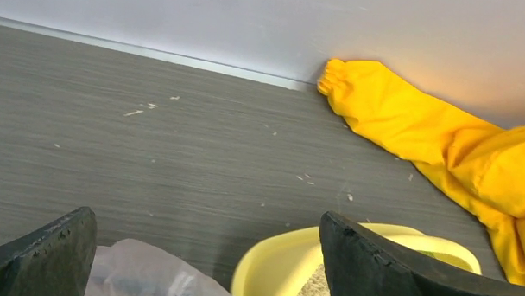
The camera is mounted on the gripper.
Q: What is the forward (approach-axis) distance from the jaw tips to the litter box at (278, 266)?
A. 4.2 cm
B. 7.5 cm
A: B.
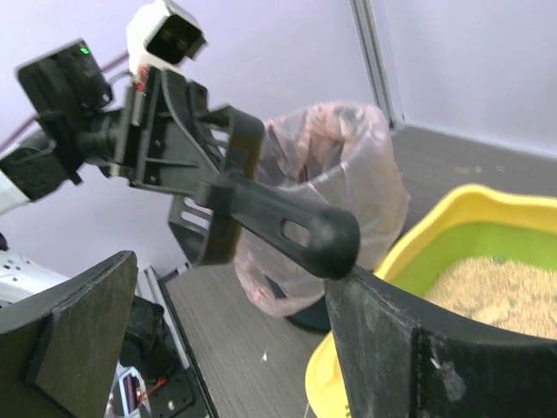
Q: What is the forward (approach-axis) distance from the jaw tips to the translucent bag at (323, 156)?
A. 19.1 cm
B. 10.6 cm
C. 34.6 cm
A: C.
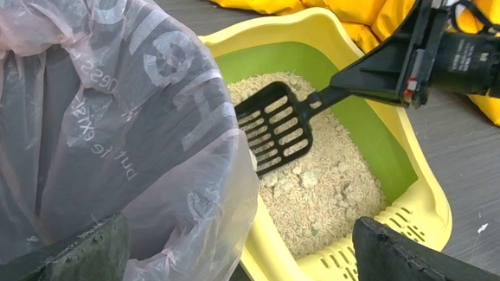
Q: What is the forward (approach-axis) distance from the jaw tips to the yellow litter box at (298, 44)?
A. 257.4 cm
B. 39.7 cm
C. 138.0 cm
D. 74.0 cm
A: B.
